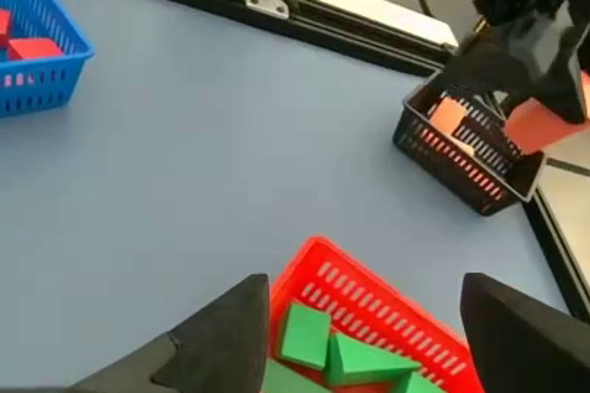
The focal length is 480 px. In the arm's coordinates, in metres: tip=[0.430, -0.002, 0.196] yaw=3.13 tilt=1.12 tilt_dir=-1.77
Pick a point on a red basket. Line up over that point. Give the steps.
Red basket: pixel (362, 296)
Spot straight below the gripper: below the image
Gap right in the image ≈ 0.080 m
Gap up in the image ≈ 0.106 m
Image right, in the arm's axes = (cos(yaw), sin(yaw)) = (cos(3.13), sin(3.13)) = (-1.000, 0.012)
Image up, in the arm's axes = (-sin(yaw), cos(yaw)) = (-0.012, -1.000)
Move = gap right × image right + gap up × image up = 0.080 × (-1.000, 0.012) + 0.106 × (-0.012, -1.000) = (-0.081, -0.105) m
Target = tip + move = (0.430, -0.002) + (-0.081, -0.105) = (0.349, -0.107) m
Distance to move = √((-0.081)² + (-0.105)²) = 0.133 m
Lined up to begin with (within 0.02 m)? 0.133 ≥ 0.02, so no
